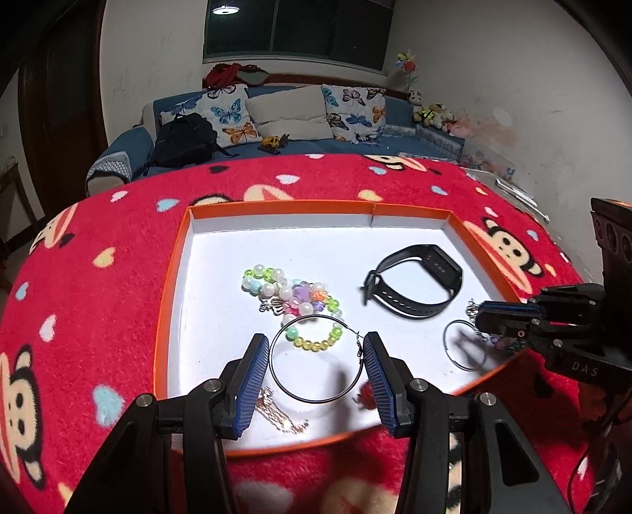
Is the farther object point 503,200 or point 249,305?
point 503,200

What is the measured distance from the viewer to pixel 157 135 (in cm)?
113.1

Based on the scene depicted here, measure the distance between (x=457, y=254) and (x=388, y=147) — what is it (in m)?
1.641

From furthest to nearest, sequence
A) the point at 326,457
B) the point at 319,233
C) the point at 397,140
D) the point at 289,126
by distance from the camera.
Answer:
the point at 397,140
the point at 289,126
the point at 319,233
the point at 326,457

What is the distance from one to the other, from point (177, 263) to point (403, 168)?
0.415 metres

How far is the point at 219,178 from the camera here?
29.9cm

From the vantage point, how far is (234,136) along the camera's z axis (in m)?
1.233

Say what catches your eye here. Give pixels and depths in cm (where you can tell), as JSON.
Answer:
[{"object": "red monkey-print blanket", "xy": [98, 252]}, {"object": "blue sofa", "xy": [309, 146], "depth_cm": 135.3}, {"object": "black backpack", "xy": [181, 137], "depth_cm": 98.7}, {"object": "black wristband", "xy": [414, 285], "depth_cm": 20.6}, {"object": "large thin hoop earring", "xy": [276, 380]}, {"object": "gold chain", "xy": [278, 413]}]

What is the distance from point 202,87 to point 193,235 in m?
1.777

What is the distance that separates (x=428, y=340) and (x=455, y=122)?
238.2 centimetres

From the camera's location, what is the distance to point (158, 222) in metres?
0.225

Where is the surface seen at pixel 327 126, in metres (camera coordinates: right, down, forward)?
(0.079, -1.078, 1.526)

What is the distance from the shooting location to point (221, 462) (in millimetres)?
47

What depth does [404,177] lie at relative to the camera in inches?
14.82

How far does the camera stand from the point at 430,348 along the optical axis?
6.48 inches

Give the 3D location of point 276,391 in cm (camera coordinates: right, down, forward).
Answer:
(-2.4, 6.8, 13.1)

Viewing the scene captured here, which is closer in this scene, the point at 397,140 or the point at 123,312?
the point at 123,312

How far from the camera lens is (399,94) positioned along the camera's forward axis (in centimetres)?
190.4
